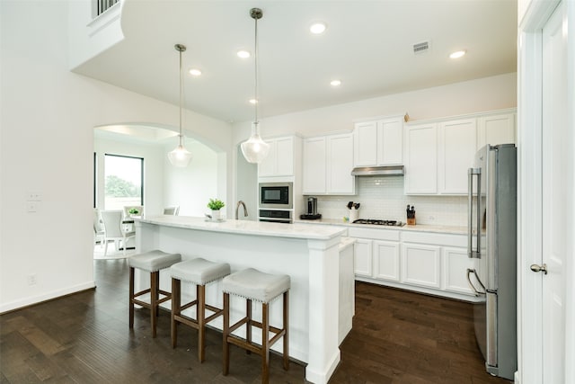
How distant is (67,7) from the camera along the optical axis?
351 cm

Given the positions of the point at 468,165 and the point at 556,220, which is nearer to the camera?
the point at 556,220

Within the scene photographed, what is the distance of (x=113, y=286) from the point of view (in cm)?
370

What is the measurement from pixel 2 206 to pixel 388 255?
4791 millimetres

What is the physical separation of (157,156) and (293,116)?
5.43 metres

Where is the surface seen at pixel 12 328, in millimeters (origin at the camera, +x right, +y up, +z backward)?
(-2759, -1368, -2572)

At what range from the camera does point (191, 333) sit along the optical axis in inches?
98.6

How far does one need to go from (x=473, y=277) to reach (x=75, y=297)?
16.1 feet

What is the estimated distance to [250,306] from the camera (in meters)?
2.13

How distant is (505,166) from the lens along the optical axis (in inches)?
73.8

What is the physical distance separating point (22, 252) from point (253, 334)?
302cm

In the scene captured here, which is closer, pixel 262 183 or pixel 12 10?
pixel 12 10

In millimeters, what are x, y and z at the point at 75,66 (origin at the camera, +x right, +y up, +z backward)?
(-2756, 1620, -3330)

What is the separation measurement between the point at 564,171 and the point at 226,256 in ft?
7.79

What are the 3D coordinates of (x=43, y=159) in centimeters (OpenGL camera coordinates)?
(-307, 41, -323)

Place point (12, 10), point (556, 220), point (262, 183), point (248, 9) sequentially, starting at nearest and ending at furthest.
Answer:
point (556, 220) < point (248, 9) < point (12, 10) < point (262, 183)

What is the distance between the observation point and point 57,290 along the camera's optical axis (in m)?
3.32

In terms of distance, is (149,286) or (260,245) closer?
(260,245)

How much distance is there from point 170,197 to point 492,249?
8285 millimetres

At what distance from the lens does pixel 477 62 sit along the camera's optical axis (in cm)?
313

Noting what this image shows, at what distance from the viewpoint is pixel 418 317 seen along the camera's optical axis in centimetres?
282

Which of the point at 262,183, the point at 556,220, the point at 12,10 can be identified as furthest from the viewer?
the point at 262,183

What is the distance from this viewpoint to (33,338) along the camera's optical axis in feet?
7.86
